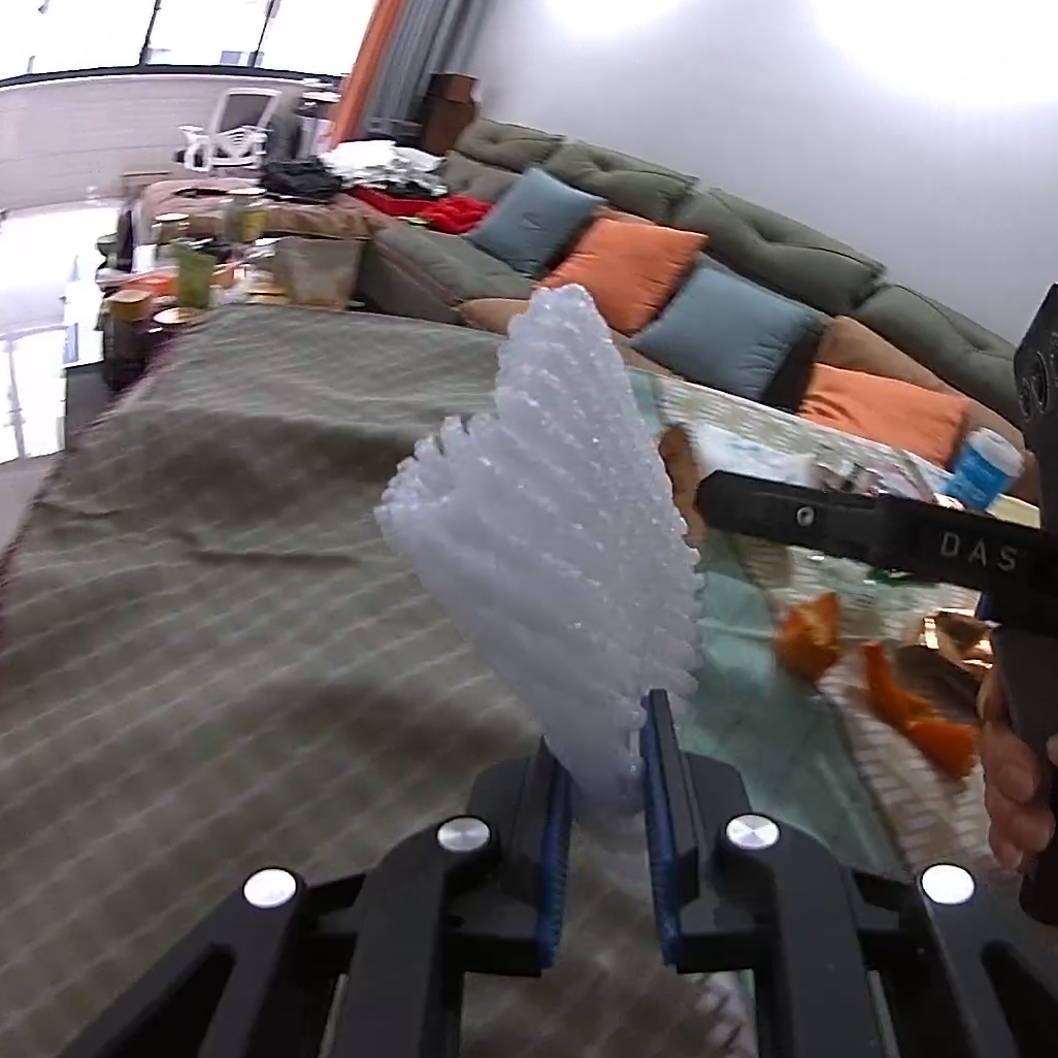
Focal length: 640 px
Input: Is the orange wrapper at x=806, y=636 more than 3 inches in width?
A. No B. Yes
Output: A.
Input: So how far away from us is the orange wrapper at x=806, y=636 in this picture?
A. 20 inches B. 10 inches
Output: B.
